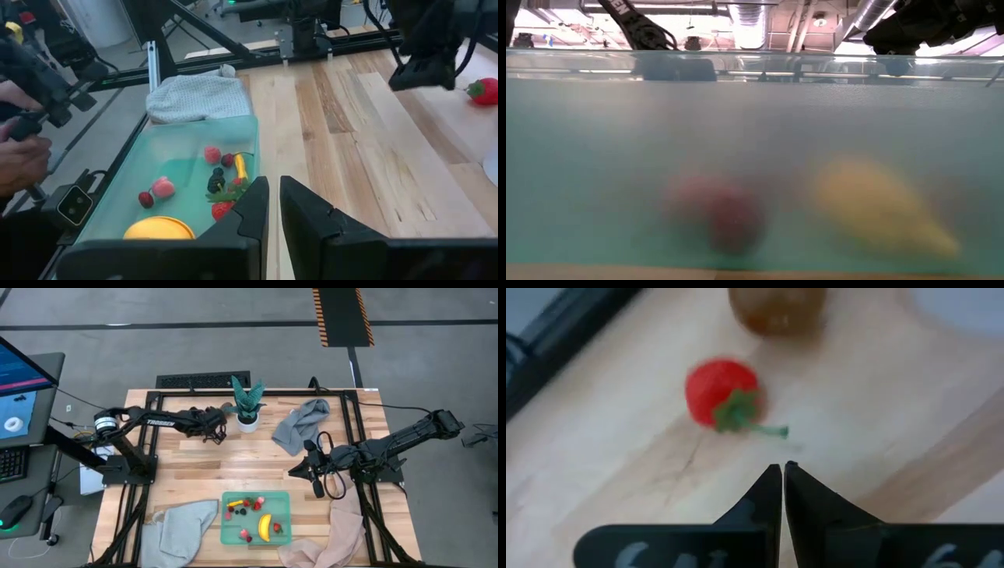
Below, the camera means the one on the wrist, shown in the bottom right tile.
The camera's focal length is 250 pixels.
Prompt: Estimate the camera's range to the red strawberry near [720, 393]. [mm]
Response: 126

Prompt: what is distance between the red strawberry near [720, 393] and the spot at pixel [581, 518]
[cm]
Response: 13.2

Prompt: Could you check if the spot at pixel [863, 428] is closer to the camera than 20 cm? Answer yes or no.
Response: Yes.

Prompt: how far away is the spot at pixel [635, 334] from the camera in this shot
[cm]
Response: 17.7

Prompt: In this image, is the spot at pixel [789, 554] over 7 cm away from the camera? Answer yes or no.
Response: Yes.

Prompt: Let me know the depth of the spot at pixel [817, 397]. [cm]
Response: 14.1

